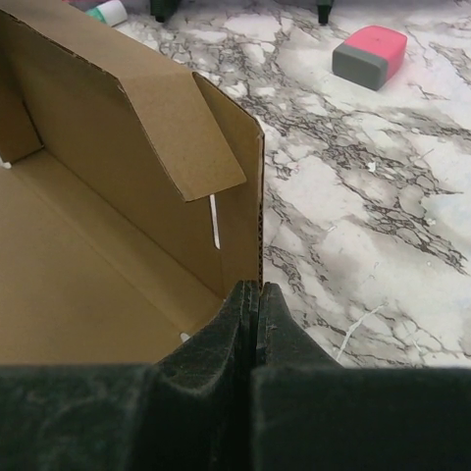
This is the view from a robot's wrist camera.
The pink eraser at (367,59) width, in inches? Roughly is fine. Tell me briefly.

The real width of the pink eraser at (367,59) is roughly 2 in.

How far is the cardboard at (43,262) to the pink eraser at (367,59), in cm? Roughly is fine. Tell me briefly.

The 3D distance between the cardboard at (43,262) and the pink eraser at (367,59) comes to 26 cm.

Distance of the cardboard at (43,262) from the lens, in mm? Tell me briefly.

In this image, the depth of the cardboard at (43,262) is roughly 250 mm.

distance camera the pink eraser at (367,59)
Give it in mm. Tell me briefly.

In camera coordinates, the pink eraser at (367,59) has a depth of 313 mm.

